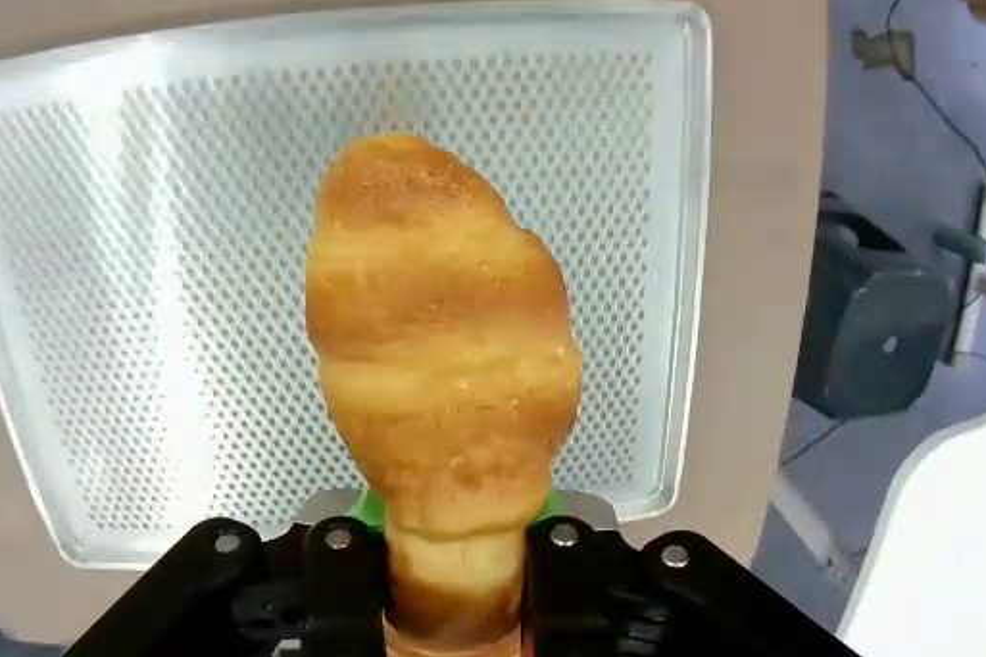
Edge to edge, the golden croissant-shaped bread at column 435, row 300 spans 0.042 m.
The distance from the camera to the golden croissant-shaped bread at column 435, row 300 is 0.105 m.
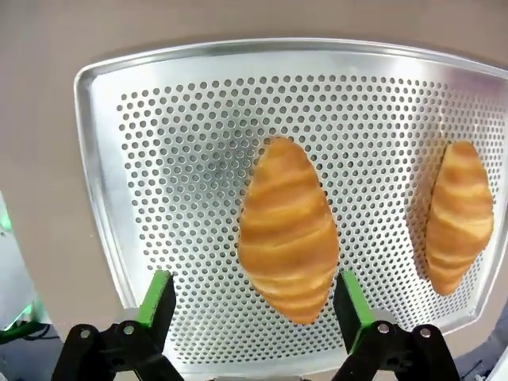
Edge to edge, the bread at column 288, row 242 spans 0.064 m.
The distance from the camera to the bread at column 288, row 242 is 0.172 m.
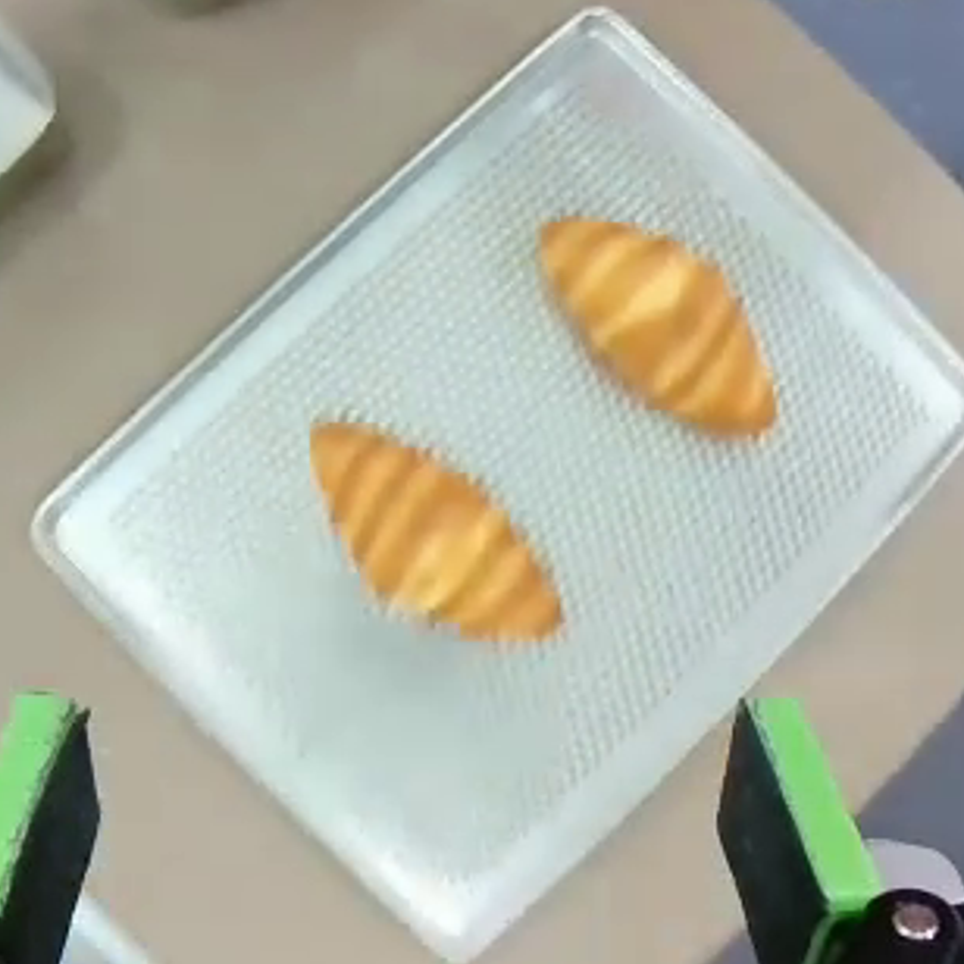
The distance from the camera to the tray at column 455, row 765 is 0.537 m.
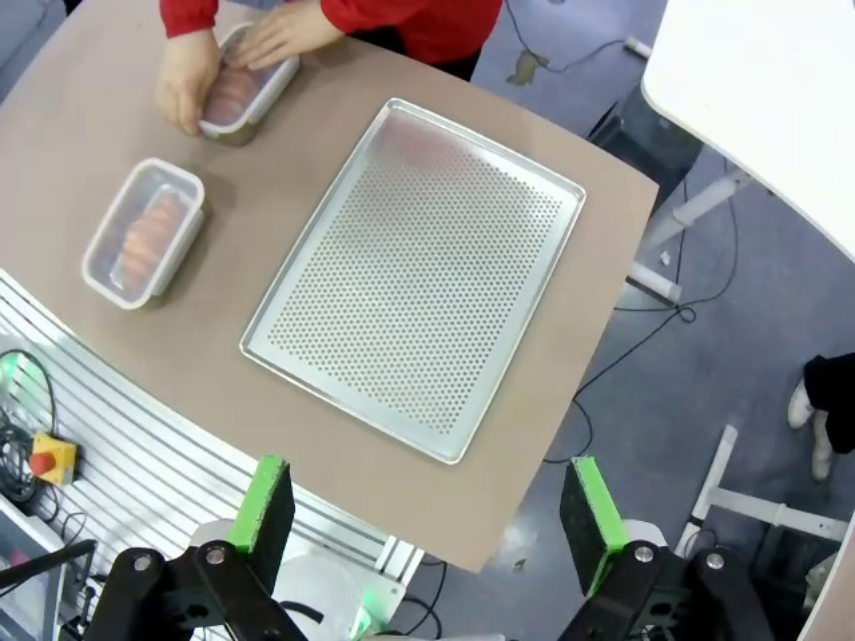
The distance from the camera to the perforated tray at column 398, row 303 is 0.602 m.
